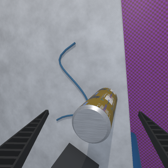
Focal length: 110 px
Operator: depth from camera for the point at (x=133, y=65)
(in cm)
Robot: 79.7 cm
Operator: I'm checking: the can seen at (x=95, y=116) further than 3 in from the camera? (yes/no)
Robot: Yes
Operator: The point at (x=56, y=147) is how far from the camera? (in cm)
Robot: 33.8 cm
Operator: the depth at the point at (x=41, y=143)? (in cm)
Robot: 35.7 cm
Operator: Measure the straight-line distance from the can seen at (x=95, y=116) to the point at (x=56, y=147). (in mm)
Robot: 271 mm
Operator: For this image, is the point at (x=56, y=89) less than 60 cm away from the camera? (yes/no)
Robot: Yes
